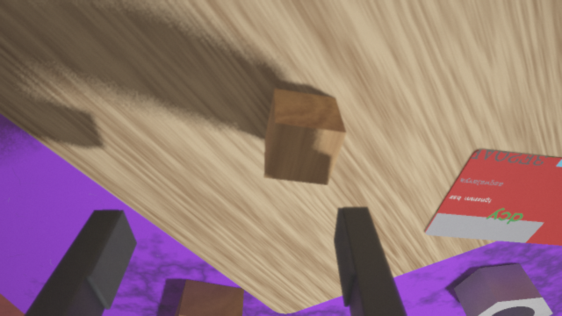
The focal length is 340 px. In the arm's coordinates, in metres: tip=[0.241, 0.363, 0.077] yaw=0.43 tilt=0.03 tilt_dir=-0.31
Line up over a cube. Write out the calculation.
Cube: at (303, 137)
Going straight down, the gripper lands at: (241, 145)
Gap right in the image ≈ 0.022 m
Gap up in the image ≈ 0.020 m
Image right, in the arm's axes = (cos(yaw), sin(yaw)) = (cos(0.43), sin(0.43)) = (0.909, 0.417)
Image up, in the arm's axes = (-sin(yaw), cos(yaw)) = (-0.417, 0.909)
Move = gap right * image right + gap up * image up = 0.022 * (0.909, 0.417) + 0.020 * (-0.417, 0.909) = (0.012, 0.027) m
Target = tip + move = (0.241, 0.363) + (0.012, 0.027) = (0.253, 0.390) m
Distance to move = sqrt(0.012^2 + 0.027^2) = 0.030 m
Lined up already (within 0.02 m)? 0.030 >= 0.02, so no
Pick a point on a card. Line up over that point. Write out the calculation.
Card: at (503, 199)
Going straight down, the gripper lands at: (241, 145)
Gap right in the image ≈ 0.117 m
Gap up in the image ≈ -0.034 m
Image right, in the arm's axes = (cos(yaw), sin(yaw)) = (cos(0.43), sin(0.43)) = (0.909, 0.417)
Image up, in the arm's axes = (-sin(yaw), cos(yaw)) = (-0.417, 0.909)
Move = gap right * image right + gap up * image up = 0.117 * (0.909, 0.417) + (-0.034) * (-0.417, 0.909) = (0.121, 0.018) m
Target = tip + move = (0.241, 0.363) + (0.121, 0.018) = (0.362, 0.381) m
Distance to move = sqrt(0.121^2 + 0.018^2) = 0.122 m
Lined up already (within 0.02 m)? 0.122 >= 0.02, so no
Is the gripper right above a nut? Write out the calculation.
Nut: at (500, 293)
Going straight down, the gripper lands at: (241, 145)
Gap right in the image ≈ 0.131 m
Gap up in the image ≈ -0.090 m
Image right, in the arm's axes = (cos(yaw), sin(yaw)) = (cos(0.43), sin(0.43)) = (0.909, 0.417)
Image up, in the arm's axes = (-sin(yaw), cos(yaw)) = (-0.417, 0.909)
Move = gap right * image right + gap up * image up = 0.131 * (0.909, 0.417) + (-0.090) * (-0.417, 0.909) = (0.157, -0.027) m
Target = tip + move = (0.241, 0.363) + (0.157, -0.027) = (0.398, 0.336) m
Distance to move = sqrt(0.157^2 + (-0.027)^2) = 0.159 m
Lined up (within 0.02 m)? 0.159 >= 0.02, so no
